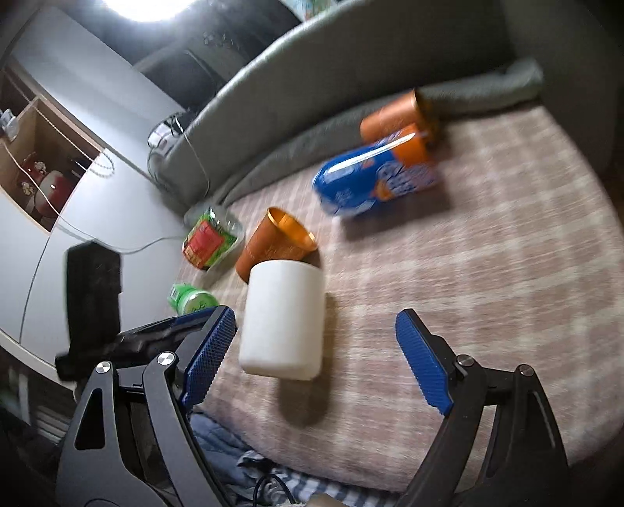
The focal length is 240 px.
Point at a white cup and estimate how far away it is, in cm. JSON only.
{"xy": [284, 309], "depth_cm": 18.8}
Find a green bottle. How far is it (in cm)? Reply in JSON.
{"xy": [185, 298], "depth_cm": 30.9}
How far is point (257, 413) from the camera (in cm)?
21.4
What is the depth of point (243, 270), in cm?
27.8
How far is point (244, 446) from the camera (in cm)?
19.0
